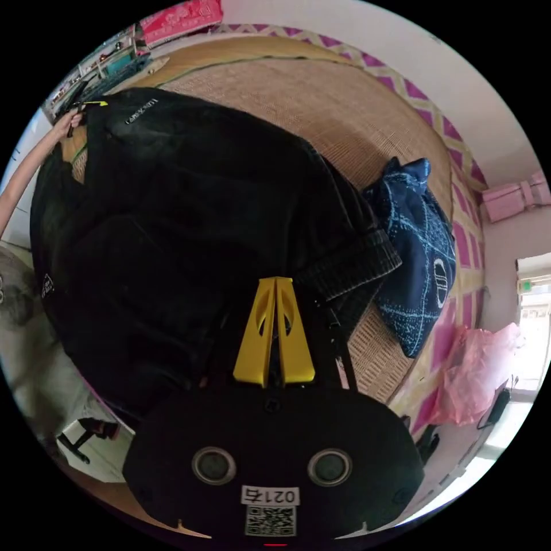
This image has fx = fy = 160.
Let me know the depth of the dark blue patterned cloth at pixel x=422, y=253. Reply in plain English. About 20.4 cm.
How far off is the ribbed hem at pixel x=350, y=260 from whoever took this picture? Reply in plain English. Roughly 19.3 cm.
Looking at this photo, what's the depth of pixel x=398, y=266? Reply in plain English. Roughly 20.4 cm from the viewpoint.
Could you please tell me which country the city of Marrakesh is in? Morocco.
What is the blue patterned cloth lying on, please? A woven tan mat.
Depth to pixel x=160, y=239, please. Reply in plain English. I'd say 16.4 cm.
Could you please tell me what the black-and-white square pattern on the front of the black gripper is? It is a QR code.
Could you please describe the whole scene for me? A large black garment is spread out over a woven tan mat, with a folded blue patterned cloth beside it. A hand with a similar gripper reaches in from the left, and a black gripper with yellow fingers is in the foreground. Pink items and a bright window can be seen around the edges of the room.
